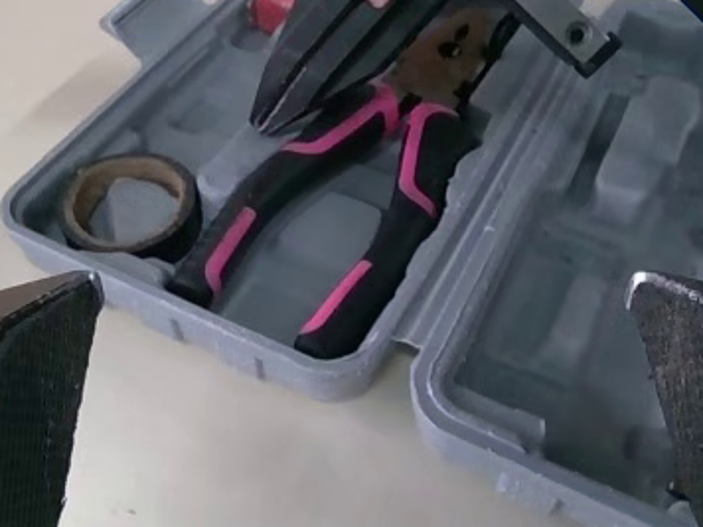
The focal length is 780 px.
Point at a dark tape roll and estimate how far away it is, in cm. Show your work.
Pixel: (172, 239)
Edge pixels: (63, 195), (200, 213)
Size in the image = sqrt((200 - 63)^2 + (213 - 195)^2) = 138 px
Actual size: about 4.3 cm
Distance from the camera = focal length * actual size / size in the image = 780 * 4.3 / 138 = 24.3 cm
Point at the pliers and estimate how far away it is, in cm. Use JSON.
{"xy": [423, 91], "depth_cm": 25.8}
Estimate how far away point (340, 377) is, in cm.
18.7
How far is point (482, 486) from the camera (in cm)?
18.1
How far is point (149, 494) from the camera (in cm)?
18.2
